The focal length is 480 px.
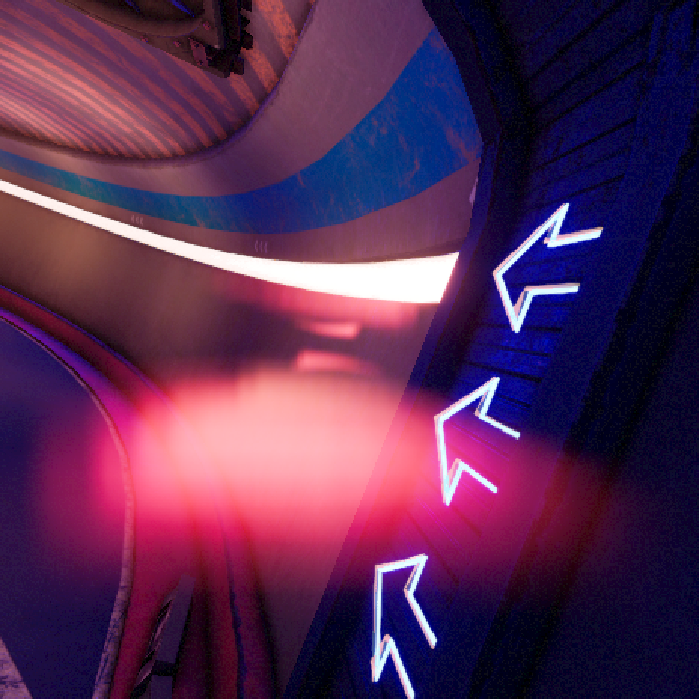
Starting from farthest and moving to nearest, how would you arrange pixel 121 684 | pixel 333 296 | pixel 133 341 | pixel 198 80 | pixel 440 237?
pixel 133 341 > pixel 198 80 > pixel 333 296 > pixel 121 684 > pixel 440 237

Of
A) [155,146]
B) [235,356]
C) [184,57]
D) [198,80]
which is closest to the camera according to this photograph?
[184,57]

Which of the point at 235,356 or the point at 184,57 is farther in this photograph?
the point at 235,356

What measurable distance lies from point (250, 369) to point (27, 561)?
7.94 meters

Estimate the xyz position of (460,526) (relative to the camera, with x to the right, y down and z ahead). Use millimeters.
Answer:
(772, 1240, 3432)

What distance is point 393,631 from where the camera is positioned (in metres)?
3.74

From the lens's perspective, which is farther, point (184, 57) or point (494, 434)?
point (184, 57)

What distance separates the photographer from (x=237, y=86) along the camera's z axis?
12147 mm

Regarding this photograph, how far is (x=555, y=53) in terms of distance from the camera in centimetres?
386

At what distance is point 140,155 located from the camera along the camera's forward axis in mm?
23446

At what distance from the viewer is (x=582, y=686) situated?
2.17m

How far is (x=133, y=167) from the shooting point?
2417 cm

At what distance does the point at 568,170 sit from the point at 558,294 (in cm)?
111

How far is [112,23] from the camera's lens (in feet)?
30.6

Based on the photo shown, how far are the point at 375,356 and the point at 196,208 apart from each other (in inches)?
687

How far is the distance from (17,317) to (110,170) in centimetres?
1306

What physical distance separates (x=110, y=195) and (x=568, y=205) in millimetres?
31552

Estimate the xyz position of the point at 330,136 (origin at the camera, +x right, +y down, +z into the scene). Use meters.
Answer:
(-0.39, -4.31, 9.68)

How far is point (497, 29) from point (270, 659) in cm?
916

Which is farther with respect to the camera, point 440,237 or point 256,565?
point 256,565

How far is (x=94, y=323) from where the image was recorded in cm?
2930

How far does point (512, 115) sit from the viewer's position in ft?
14.5

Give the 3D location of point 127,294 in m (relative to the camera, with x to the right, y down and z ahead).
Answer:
(-13.11, -3.25, 27.87)
